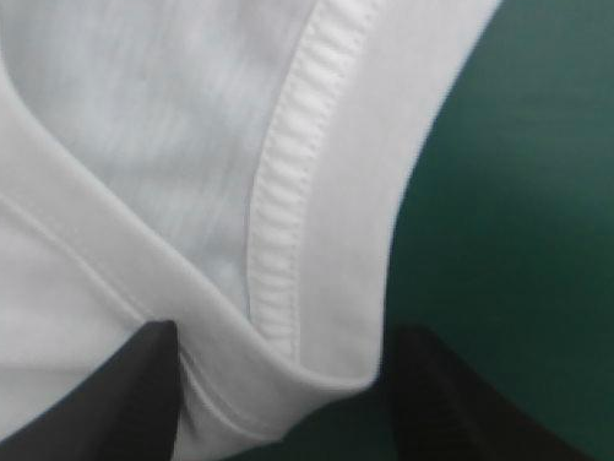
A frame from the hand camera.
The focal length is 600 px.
What is the depth value of point (x=146, y=380)?
(A) 0.632 m
(B) 0.097 m
(C) 0.338 m
(D) 0.181 m
B
What is the depth value of point (x=349, y=391)?
(A) 0.120 m
(B) 0.172 m
(C) 0.248 m
A
What is the depth value of point (x=472, y=121)?
(A) 0.032 m
(B) 0.188 m
(C) 0.104 m
(D) 0.058 m
C
What is the depth value of the ribbed collar located at (x=300, y=188)?
(A) 0.109 m
(B) 0.266 m
(C) 0.170 m
(D) 0.416 m
A
What is the depth value of point (x=570, y=118)?
(A) 0.053 m
(B) 0.027 m
(C) 0.102 m
C
What is the depth value of point (x=413, y=139)?
(A) 0.185 m
(B) 0.103 m
(C) 0.334 m
B
